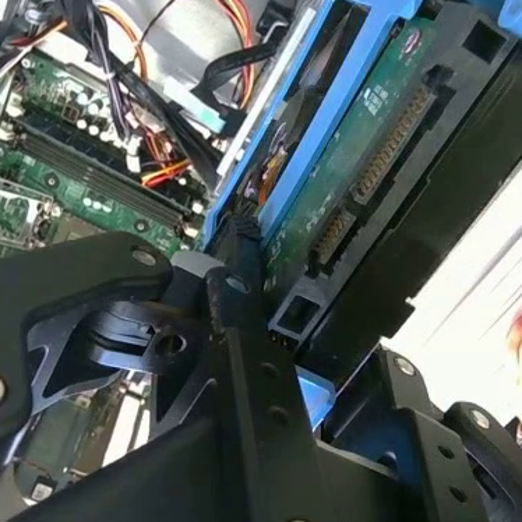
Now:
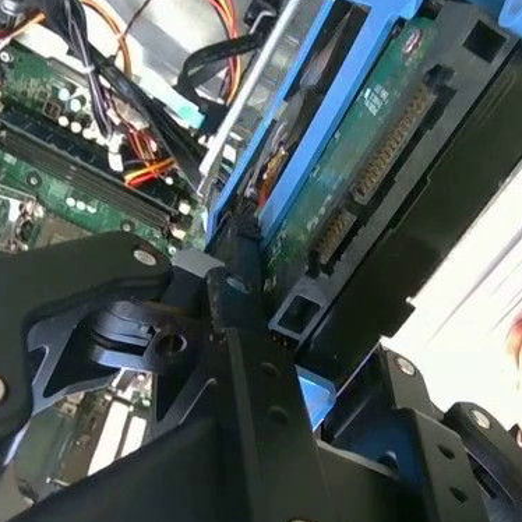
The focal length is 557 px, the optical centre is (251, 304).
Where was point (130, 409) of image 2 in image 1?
[141, 403]
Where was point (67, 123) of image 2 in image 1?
[85, 126]
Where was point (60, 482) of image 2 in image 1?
[77, 472]
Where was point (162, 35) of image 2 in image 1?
[176, 42]
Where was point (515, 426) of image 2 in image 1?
[515, 419]
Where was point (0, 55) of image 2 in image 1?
[22, 61]
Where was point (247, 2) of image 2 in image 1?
[259, 12]
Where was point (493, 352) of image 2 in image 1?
[493, 347]
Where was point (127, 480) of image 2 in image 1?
on the gripper
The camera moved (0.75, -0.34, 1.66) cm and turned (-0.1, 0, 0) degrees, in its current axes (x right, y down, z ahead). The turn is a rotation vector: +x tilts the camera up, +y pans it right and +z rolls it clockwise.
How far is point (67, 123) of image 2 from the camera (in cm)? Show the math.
Match in image 1: (85, 126)
Lens distortion: small
With the camera's turn undone = (85, 126) rotated by (0.1, 0, 0) degrees = (85, 125)
Disparity in x = 85 - 67 = 18 px
Pixels from centre = 85 - 251 = -166 px
Depth = (focal length · move right - pixels from centre · move ahead) / disparity = (557 · 0.75 - (-166) · 1.66) / 18 = (417.75 - (-275.56)) / 18 = 693.31 / 18 = 38.5 cm
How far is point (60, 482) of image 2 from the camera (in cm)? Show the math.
Match in image 1: (77, 472)
Lens distortion: small
With the camera's turn undone = (77, 472) rotated by (0.1, 0, 0) degrees = (77, 471)
Disparity in x = 77 - 60 = 17 px
Pixels from centre = 77 - 251 = -174 px
Depth = (focal length · move right - pixels from centre · move ahead) / disparity = (557 · 0.75 - (-174) · 1.66) / 17 = (417.75 - (-288.84)) / 17 = 706.59 / 17 = 41.6 cm
